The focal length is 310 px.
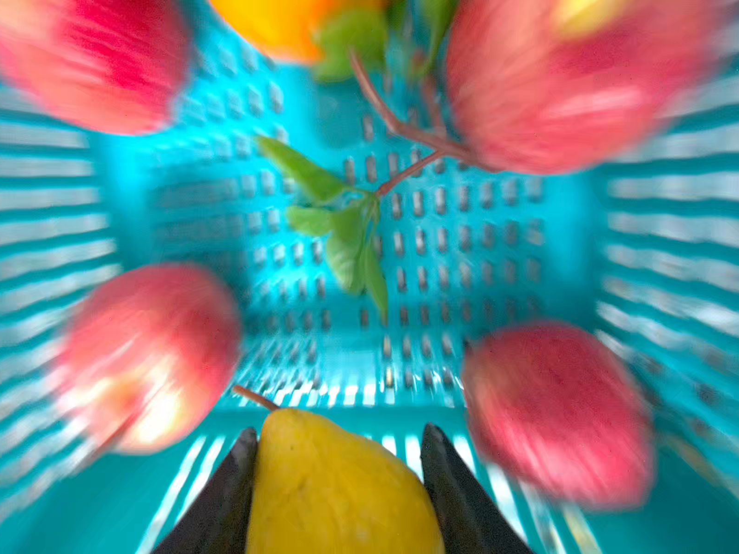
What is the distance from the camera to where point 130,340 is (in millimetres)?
97

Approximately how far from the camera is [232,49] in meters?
0.12

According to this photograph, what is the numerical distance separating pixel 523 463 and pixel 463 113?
10.3 cm

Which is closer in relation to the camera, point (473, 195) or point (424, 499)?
point (424, 499)

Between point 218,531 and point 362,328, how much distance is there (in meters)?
0.09

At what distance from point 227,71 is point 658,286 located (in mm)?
170

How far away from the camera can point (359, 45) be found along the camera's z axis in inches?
3.53

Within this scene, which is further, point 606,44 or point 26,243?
point 26,243

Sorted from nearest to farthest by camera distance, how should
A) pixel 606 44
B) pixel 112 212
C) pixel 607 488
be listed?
pixel 606 44 < pixel 607 488 < pixel 112 212

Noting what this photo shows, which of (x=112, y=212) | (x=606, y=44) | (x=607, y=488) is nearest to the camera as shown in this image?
(x=606, y=44)

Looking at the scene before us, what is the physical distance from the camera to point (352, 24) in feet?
0.27

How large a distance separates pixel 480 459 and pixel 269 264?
0.387 ft

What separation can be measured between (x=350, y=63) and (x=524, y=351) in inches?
4.14

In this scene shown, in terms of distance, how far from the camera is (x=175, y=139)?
0.13 metres

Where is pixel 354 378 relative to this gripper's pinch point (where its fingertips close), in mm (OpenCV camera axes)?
(2, -1, 60)

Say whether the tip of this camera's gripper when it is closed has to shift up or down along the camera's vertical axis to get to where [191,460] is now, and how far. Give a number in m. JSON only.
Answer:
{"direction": "down", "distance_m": 0.034}

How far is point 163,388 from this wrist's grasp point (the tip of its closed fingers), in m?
0.06

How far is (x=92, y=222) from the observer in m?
0.12

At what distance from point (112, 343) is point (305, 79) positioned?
11.5cm

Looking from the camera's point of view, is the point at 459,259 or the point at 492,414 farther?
the point at 459,259

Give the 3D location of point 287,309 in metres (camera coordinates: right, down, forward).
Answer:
(-0.040, 0.014, 0.147)

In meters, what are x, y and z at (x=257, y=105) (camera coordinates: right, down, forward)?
(-0.047, -0.067, 0.124)

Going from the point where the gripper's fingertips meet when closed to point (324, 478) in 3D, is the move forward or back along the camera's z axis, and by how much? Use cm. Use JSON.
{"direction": "back", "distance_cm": 2.0}

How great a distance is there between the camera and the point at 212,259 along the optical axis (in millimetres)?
143

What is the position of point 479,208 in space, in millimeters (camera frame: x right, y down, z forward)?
(45, -27, 133)

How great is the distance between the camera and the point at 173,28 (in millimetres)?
96

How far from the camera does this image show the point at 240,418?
157 millimetres
